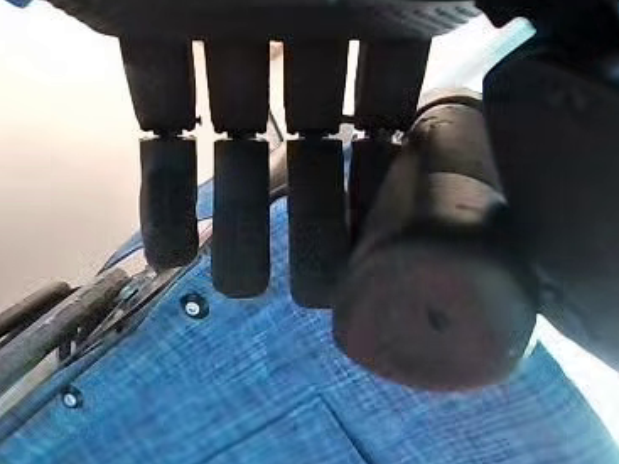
Q1. Where along the depth axis is point x=353, y=216, counting from the camera, in meters?
A1. Depth: 0.108 meters.

Q2. Can you tell how far point x=149, y=220 is from the camera, in meters?
A2. 0.122 meters, roughly.

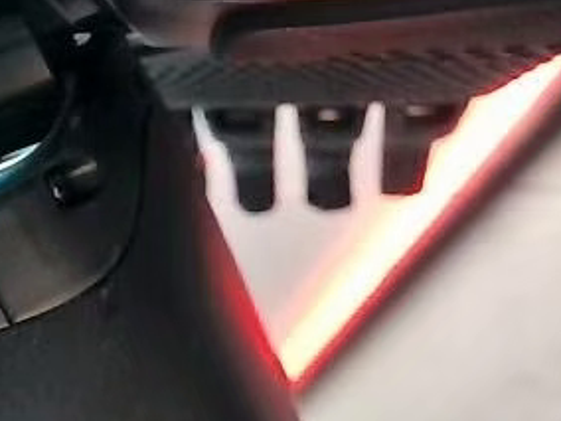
Q3. Where along the depth axis is point x=186, y=82, counting from the camera, in meters?
A3. Depth: 0.078 meters.

Q4. Can you tell how far point x=143, y=331 is from the camera, in meters?
A4. 0.060 meters, roughly.

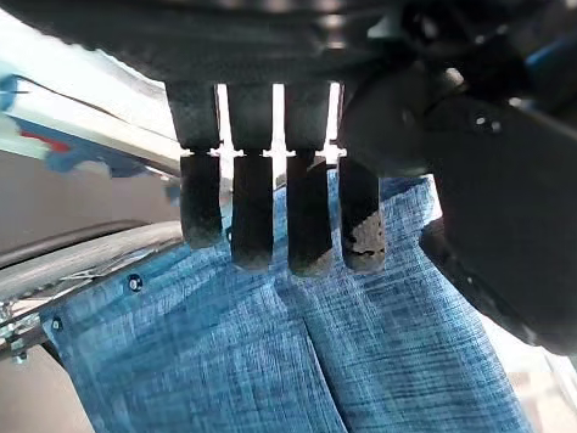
Q5. Where along the depth axis is point x=433, y=237, counting from the camera, in meters?
A5. Depth: 0.083 meters.

Q6. Can you tell how far point x=186, y=193 is from the camera, in meters?
A6. 0.133 meters, roughly.

